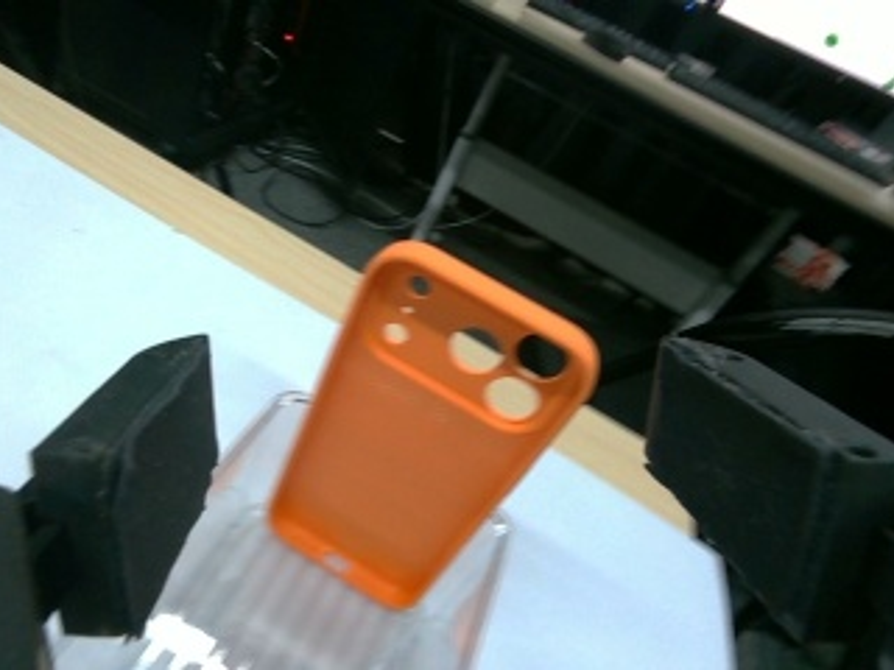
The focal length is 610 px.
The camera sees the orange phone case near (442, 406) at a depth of 20.3 cm.
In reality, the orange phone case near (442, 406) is 7.5 cm wide.
